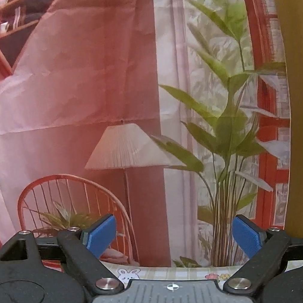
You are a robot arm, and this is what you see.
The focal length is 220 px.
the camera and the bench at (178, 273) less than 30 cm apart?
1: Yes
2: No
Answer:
2
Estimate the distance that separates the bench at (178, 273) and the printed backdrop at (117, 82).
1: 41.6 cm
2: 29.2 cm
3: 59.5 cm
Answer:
3
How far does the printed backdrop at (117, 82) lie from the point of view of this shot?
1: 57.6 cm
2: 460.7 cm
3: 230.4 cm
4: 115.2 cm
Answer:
1
